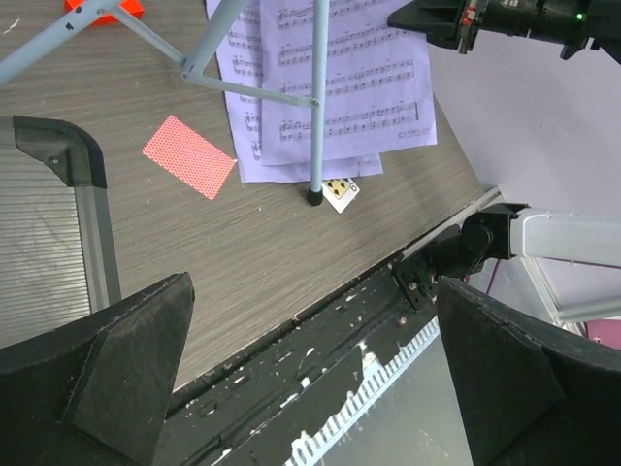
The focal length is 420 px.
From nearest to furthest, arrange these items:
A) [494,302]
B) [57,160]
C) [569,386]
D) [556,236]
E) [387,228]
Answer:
[569,386]
[494,302]
[57,160]
[556,236]
[387,228]

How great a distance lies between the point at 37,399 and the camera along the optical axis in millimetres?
70

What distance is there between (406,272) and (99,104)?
430 mm

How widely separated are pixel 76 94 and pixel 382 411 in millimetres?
481

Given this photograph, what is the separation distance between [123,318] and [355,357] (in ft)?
1.413

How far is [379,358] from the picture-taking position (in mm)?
525

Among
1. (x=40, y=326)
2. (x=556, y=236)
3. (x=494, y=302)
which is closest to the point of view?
(x=494, y=302)

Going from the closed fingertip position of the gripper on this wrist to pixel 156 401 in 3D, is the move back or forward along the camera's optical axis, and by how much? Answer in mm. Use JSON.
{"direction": "back", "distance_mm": 30}

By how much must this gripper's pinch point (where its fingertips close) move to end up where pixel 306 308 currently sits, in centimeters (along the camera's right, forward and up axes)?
(-0.5, 34.0, -6.9)

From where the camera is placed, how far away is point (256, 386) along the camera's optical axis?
0.424m

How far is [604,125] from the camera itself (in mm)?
691

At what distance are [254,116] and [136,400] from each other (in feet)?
1.524

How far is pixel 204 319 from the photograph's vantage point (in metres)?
0.414

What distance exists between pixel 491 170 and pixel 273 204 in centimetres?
54.3

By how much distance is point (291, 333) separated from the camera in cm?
46.7

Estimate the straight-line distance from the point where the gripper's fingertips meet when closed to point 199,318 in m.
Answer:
0.292

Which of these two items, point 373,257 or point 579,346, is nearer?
point 579,346

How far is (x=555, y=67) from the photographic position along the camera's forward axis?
0.710m

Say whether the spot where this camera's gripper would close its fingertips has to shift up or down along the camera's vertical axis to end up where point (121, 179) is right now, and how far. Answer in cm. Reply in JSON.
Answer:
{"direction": "up", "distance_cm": 7.1}

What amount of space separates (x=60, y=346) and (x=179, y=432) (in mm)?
329

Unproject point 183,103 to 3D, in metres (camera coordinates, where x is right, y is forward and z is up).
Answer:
(-0.144, 0.481, 0.148)

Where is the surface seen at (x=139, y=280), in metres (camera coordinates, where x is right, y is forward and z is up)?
(-0.158, 0.390, -0.044)

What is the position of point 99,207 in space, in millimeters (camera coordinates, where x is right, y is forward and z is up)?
(-140, 280, 17)

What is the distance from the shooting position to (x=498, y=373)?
9.7 cm

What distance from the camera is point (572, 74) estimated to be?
69.7 cm

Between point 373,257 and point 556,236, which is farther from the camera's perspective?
point 373,257

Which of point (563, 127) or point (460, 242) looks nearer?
point (460, 242)
